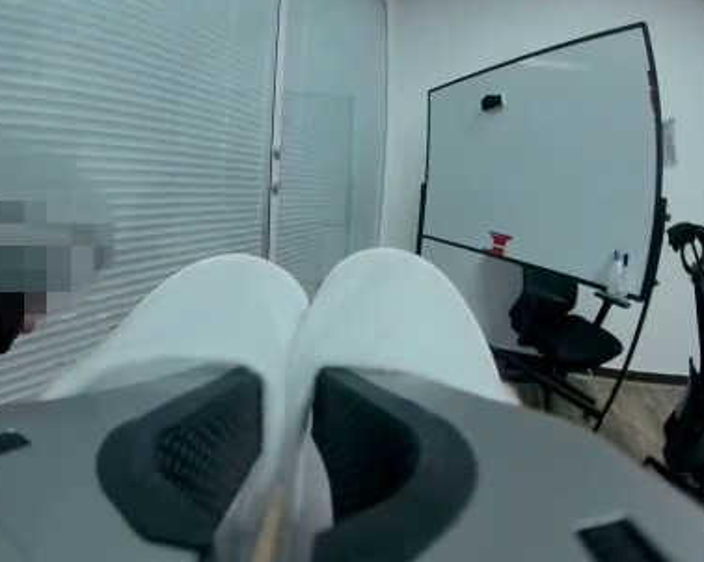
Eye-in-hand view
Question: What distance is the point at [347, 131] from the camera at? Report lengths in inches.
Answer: That's 44.9 inches.

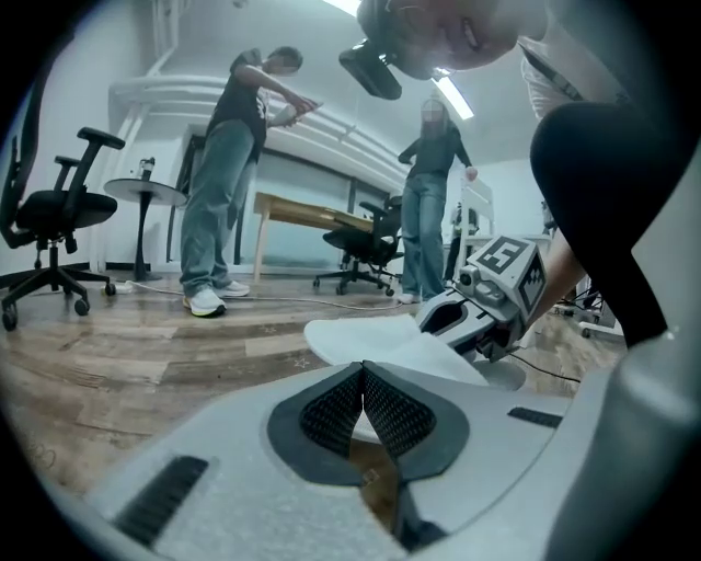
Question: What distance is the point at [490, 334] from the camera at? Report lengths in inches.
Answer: That's 6.7 inches.

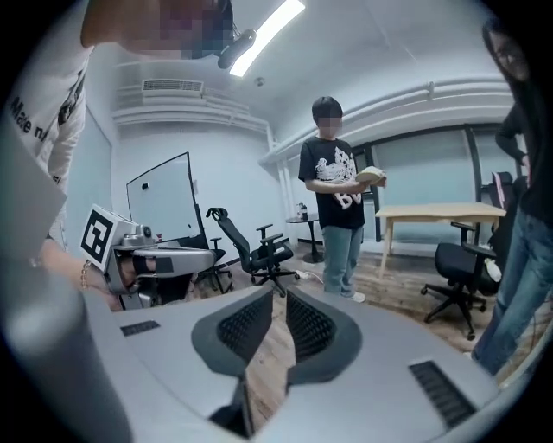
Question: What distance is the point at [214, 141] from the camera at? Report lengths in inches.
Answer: That's 85.5 inches.

